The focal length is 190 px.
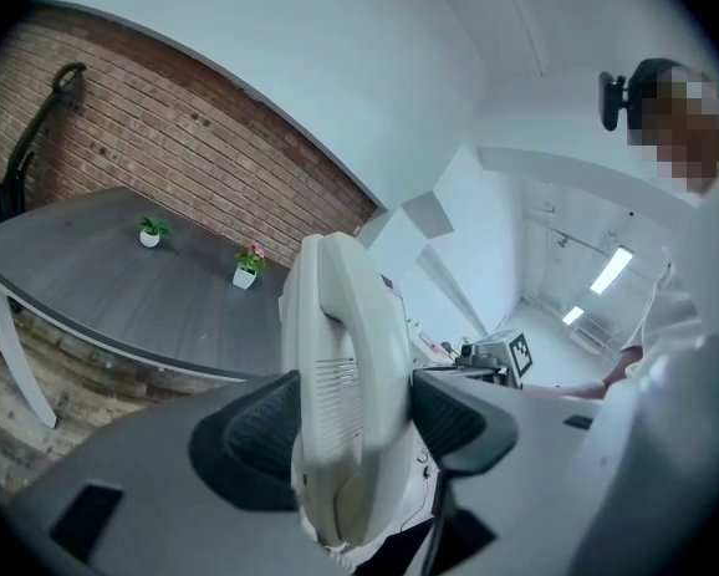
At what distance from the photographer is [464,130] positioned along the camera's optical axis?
40.66 inches

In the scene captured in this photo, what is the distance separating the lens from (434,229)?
3.941 feet

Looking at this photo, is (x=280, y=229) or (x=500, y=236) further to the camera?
(x=500, y=236)

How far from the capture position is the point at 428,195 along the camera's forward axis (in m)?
0.951

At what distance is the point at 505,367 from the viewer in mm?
215

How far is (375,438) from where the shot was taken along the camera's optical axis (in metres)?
0.072

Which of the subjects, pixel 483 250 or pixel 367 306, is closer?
pixel 367 306

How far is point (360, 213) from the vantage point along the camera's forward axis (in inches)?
45.76

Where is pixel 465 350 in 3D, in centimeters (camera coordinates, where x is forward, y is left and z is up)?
(27.5, -17.2, -10.2)

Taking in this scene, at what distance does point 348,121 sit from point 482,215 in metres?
1.526

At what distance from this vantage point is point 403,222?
1.124 m

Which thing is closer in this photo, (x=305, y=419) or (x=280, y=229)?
(x=305, y=419)

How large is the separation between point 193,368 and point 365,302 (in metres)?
0.392

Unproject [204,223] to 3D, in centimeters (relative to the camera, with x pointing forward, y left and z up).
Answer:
(74.4, 77.8, 32.0)

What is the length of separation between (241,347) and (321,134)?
91.9 centimetres

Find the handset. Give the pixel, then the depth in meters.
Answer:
(335, 334), 0.100 meters

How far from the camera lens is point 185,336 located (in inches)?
11.75

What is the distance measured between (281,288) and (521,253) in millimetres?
3903
